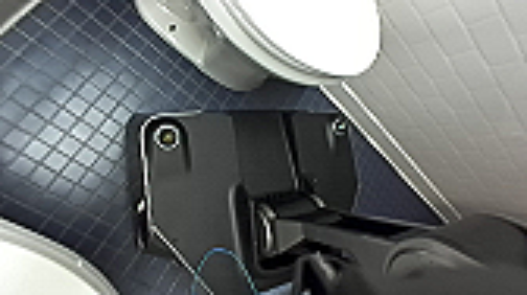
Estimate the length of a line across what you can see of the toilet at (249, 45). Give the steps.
Real size ≈ 61.7 cm
Endpoints: (174, 45), (377, 45)
Size in pixels = 377 − 174 = 203 px
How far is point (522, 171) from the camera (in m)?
1.050
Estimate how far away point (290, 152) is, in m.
0.846
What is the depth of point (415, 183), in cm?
154.2
